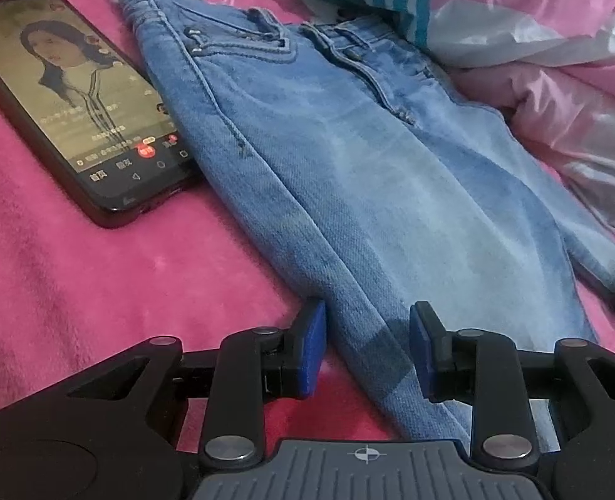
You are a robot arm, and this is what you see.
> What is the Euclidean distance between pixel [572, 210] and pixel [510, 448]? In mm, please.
About 427 mm.
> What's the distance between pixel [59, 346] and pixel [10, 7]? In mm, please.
About 179 mm.
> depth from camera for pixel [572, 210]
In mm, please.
About 415 mm.
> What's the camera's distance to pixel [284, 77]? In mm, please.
About 249 mm.
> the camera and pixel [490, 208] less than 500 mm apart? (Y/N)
Y.
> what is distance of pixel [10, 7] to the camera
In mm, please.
About 183 mm.
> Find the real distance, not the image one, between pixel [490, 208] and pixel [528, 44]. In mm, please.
About 269 mm.
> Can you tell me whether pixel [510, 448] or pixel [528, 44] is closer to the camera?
Pixel [510, 448].
